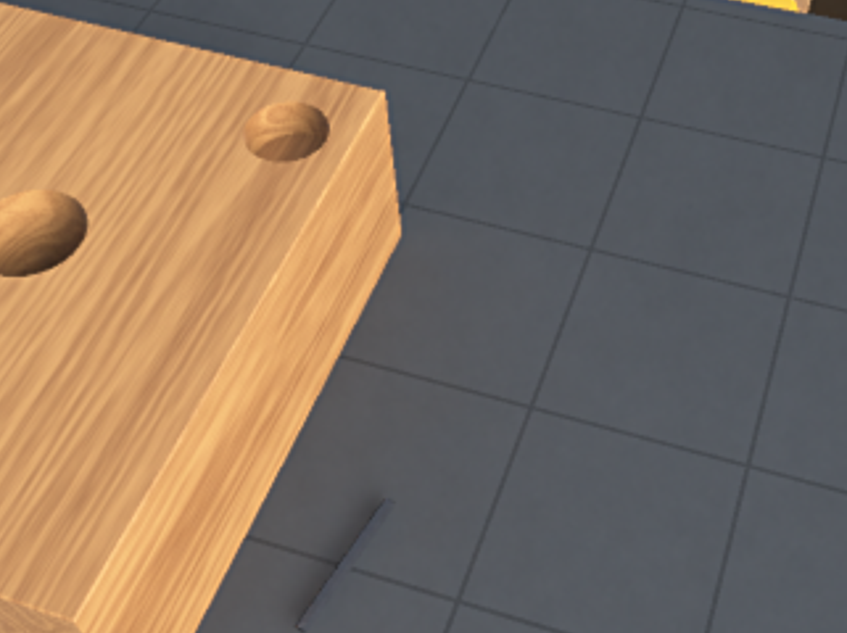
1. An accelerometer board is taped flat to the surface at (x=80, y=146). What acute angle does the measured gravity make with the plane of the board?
90 deg
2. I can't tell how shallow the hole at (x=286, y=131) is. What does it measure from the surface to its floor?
10 millimeters
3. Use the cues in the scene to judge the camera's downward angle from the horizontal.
52 deg
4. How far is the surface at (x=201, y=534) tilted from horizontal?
90 deg
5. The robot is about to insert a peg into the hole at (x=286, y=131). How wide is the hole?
20 millimeters
